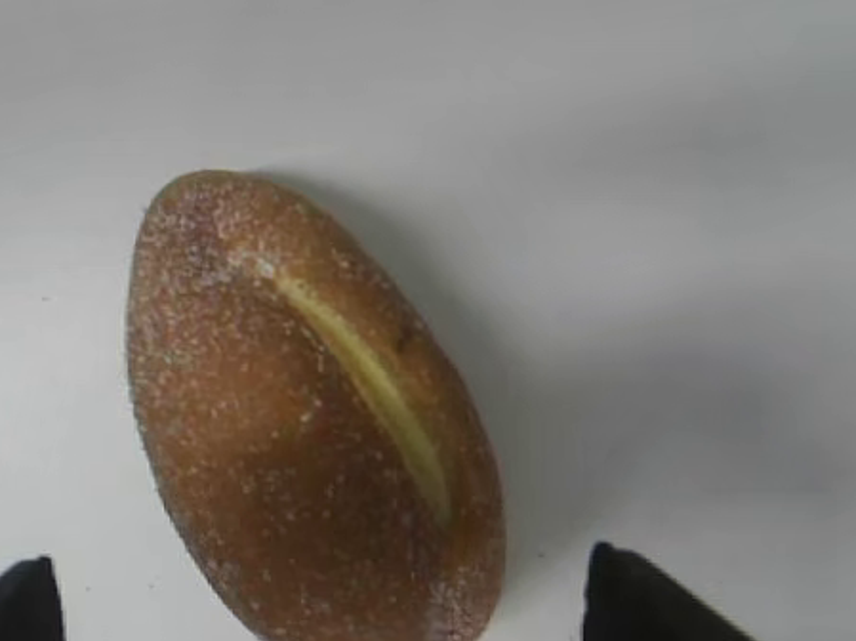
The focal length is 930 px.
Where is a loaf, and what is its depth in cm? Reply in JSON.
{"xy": [313, 430], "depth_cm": 16.3}
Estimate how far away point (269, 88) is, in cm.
21.4
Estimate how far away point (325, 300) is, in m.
0.169
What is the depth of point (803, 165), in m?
0.216
